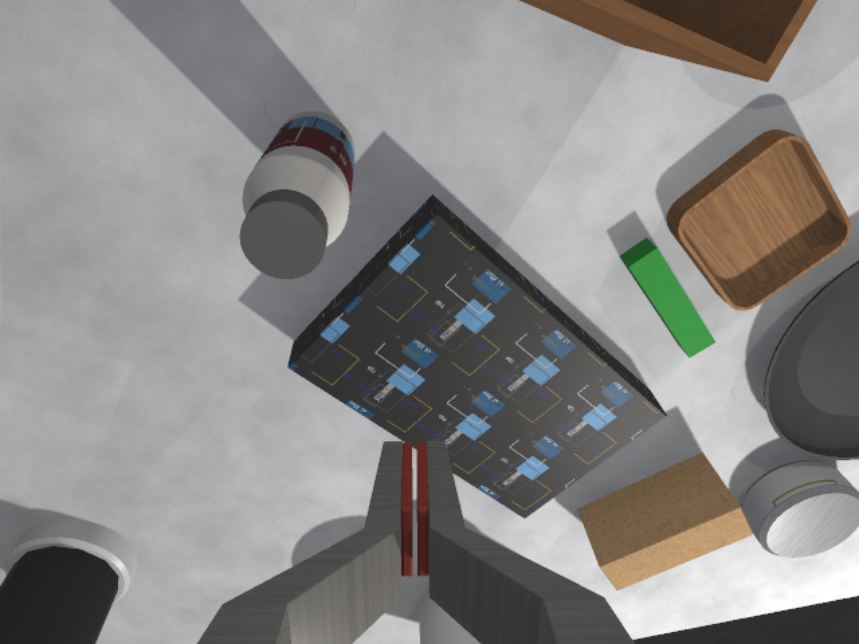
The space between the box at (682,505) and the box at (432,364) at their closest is 6 cm.
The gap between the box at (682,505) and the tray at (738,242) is 14 cm.
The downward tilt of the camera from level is 59 degrees.
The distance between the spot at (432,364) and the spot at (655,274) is 15 cm.
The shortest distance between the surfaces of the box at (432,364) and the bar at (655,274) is 4 cm.
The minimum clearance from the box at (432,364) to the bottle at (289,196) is 4 cm.
